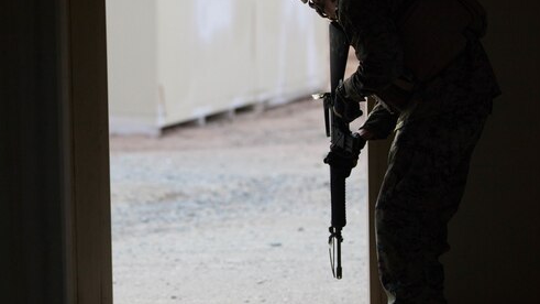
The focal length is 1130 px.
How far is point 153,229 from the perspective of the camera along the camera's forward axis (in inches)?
345

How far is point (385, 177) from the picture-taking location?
440 centimetres

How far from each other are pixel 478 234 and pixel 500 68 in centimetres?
73

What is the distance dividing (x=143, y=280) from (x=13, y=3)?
3947mm

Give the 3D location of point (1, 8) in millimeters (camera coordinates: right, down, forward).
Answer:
(-759, -406, 3176)

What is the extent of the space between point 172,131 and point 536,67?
33.9ft

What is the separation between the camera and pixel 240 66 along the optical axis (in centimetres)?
1705

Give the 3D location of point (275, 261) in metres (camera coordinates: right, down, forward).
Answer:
(0.04, 0.72, 7.48)

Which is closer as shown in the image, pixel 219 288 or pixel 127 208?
pixel 219 288

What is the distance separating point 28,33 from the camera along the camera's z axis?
10.4 ft

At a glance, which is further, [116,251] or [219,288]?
[116,251]

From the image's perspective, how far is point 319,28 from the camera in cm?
2072

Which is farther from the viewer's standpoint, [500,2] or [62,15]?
[500,2]

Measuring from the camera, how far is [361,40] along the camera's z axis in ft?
13.6

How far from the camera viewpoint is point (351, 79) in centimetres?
422

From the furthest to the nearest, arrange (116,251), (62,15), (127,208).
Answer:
1. (127,208)
2. (116,251)
3. (62,15)

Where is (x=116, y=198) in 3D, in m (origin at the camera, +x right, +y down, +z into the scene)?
(-1.38, 0.42, 10.14)

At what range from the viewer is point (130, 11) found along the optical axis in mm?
14150

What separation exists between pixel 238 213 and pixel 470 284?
457 cm

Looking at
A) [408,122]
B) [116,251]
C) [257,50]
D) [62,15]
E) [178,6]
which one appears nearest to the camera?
[62,15]

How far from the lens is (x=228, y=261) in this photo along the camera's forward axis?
749 cm

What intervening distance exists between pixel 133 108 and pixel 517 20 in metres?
9.99

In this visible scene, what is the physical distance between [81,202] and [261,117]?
12.4 m
